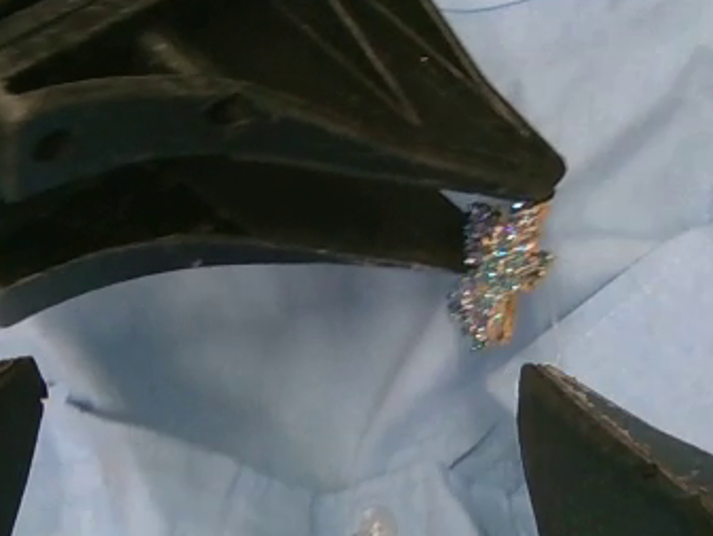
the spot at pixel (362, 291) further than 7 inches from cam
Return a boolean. true
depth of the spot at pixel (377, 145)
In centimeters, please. About 16.7 centimeters.
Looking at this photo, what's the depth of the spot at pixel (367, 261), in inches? 7.9 inches, roughly.
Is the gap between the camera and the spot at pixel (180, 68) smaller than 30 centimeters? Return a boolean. true
